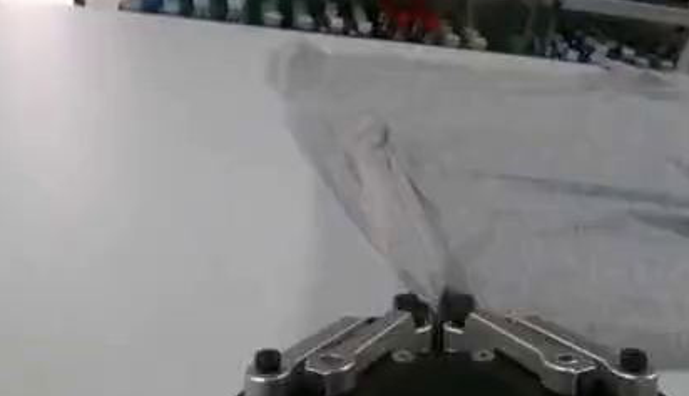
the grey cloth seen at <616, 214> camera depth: 0.307 m
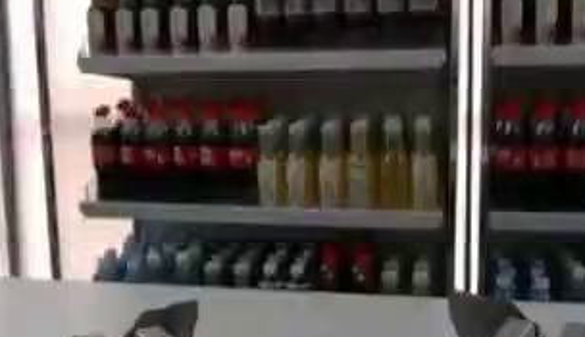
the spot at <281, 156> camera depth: 1.501 m
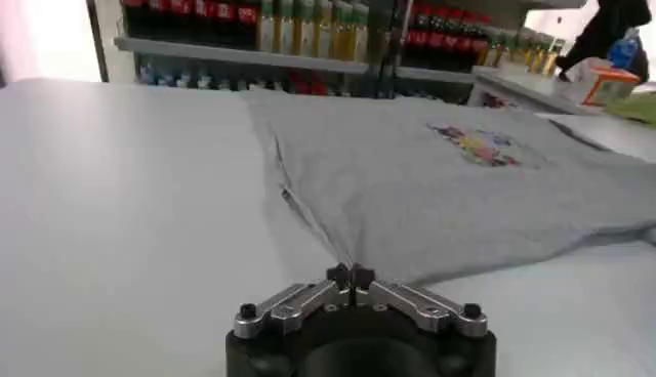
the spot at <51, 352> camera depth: 0.150 m
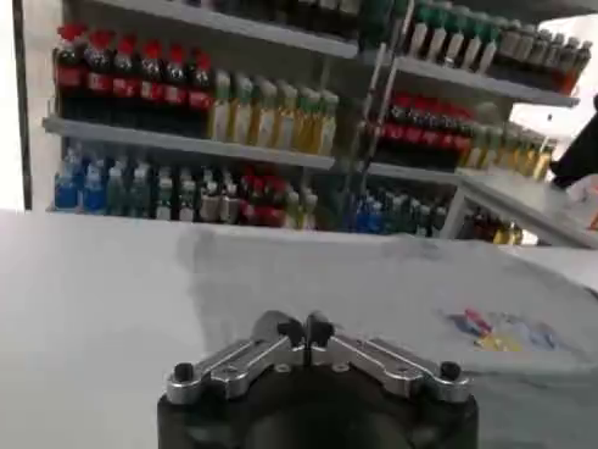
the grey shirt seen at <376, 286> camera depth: 0.485 m
